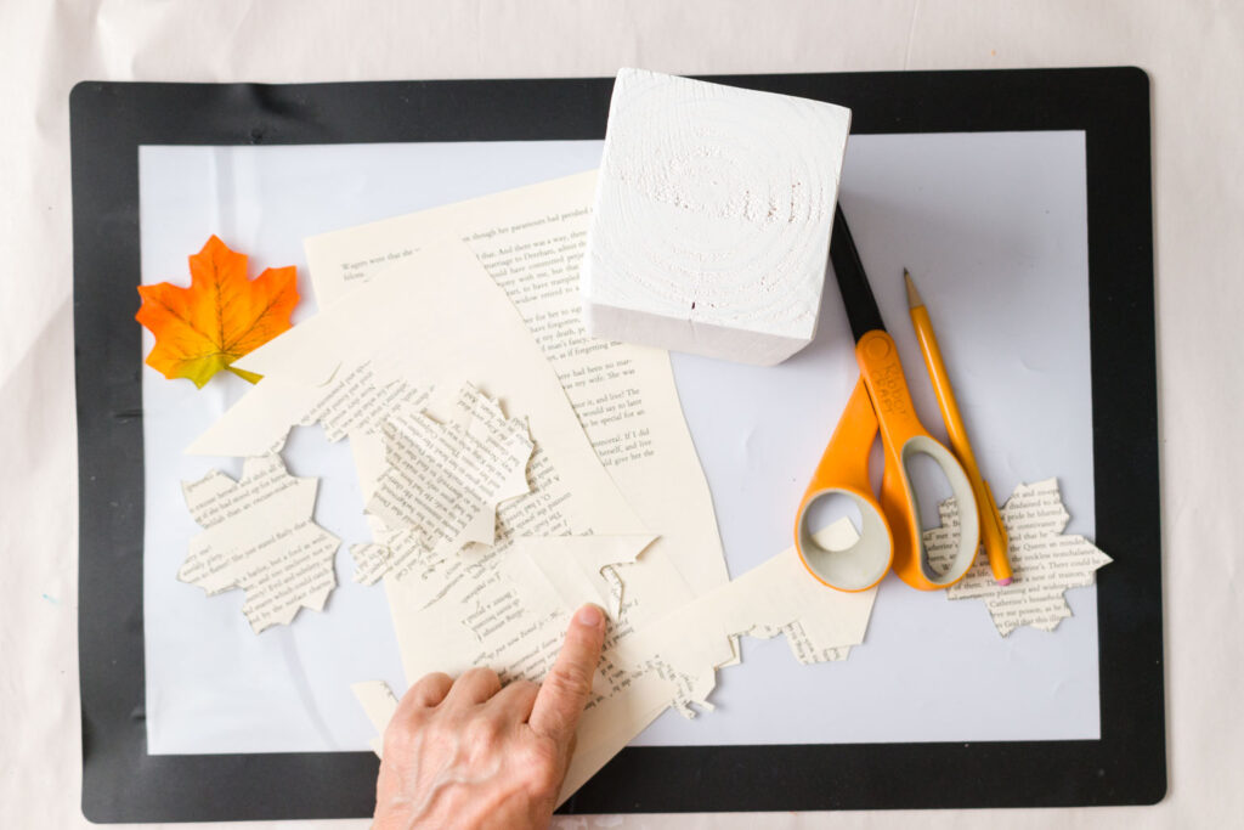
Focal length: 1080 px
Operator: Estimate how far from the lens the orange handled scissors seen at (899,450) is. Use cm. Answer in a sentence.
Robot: From where the picture was taken, the orange handled scissors seen at (899,450) is about 46.8 cm away.
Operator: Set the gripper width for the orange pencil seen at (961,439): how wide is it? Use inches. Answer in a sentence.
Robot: The real-world width of the orange pencil seen at (961,439) is close to 0.3 in.
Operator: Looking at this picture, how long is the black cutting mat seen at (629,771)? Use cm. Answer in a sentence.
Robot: The object referred to as the black cutting mat seen at (629,771) is roughly 48.6 cm long.
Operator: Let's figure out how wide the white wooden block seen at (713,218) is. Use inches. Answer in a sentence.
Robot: The true width of the white wooden block seen at (713,218) is 3.5 in.
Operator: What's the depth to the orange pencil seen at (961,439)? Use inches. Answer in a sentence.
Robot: The estimated depth of the orange pencil seen at (961,439) from the camera is 18.8 in.
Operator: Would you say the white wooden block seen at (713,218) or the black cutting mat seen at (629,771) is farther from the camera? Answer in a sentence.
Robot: Of the pair the white wooden block seen at (713,218) and the black cutting mat seen at (629,771), the one farther out is the black cutting mat.
